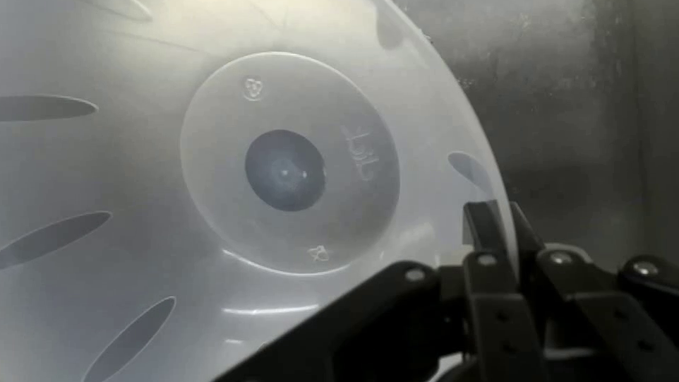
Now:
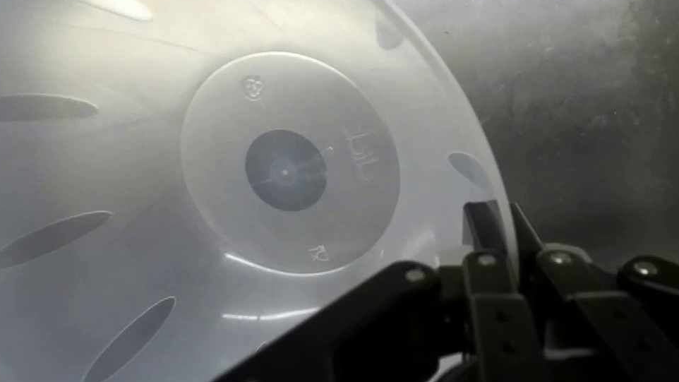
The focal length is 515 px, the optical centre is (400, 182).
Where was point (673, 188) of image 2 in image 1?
[619, 138]
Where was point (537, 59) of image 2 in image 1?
[517, 32]
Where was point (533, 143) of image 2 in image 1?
[511, 100]
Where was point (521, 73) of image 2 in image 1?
[503, 43]
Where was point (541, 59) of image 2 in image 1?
[520, 32]
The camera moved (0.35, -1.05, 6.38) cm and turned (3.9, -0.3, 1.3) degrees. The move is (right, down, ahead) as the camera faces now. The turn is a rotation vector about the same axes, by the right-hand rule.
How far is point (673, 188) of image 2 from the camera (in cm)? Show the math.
Same point in image 1: (619, 138)
Lens distortion: small
Corrected for the turn = (619, 138) rotated by (-3.9, 0.3, -1.3) degrees = (621, 168)
Parallax in x = 621 - 673 = -52 px
Pixels from centre = 621 - 400 = 221 px
Depth = (focal length · move right - pixels from centre · move ahead) / parallax = (515 · 0.35 - 221 · 6.38) / (-52) = (180.25 - 1409.98) / (-52) = -1229.73 / (-52) = 23.6 cm
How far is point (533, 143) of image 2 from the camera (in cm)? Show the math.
Same point in image 1: (511, 100)
Lens distortion: small
Corrected for the turn = (511, 100) rotated by (-3.9, 0.3, -1.3) degrees = (511, 133)
Parallax in x = 511 - 533 = -22 px
Pixels from centre = 511 - 400 = 111 px
Depth = (focal length · move right - pixels from centre · move ahead) / parallax = (515 · 0.35 - 111 · 6.38) / (-22) = (180.25 - 708.18) / (-22) = -527.93 / (-22) = 24.0 cm
